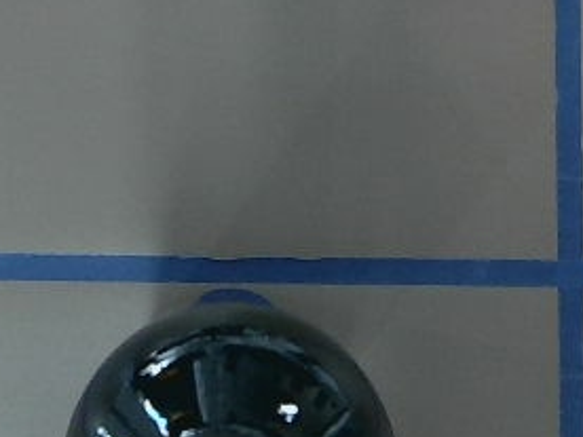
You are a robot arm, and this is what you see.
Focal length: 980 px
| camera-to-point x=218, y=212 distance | 0.363 m |
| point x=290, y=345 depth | 0.199 m |
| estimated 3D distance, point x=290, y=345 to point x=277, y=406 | 0.016 m |
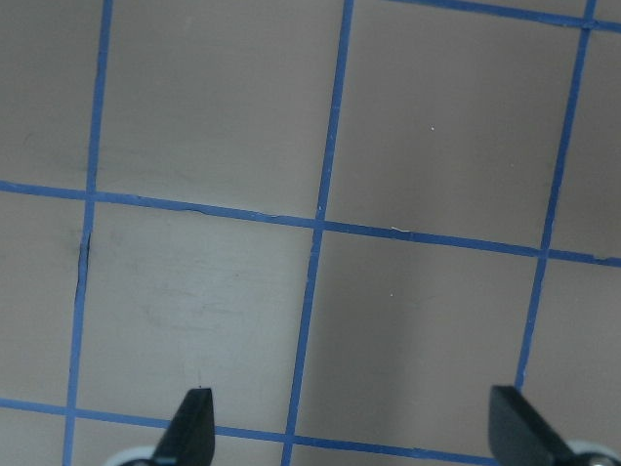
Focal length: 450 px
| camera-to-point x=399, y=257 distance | 0.480 m |
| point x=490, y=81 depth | 0.463 m |
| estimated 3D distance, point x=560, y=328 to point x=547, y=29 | 0.315 m |
